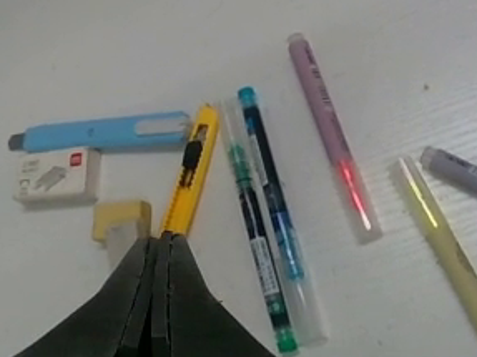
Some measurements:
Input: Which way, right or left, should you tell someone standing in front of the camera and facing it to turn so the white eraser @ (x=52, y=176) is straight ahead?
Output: right
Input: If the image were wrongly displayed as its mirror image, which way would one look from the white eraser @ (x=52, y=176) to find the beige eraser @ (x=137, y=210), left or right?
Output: left
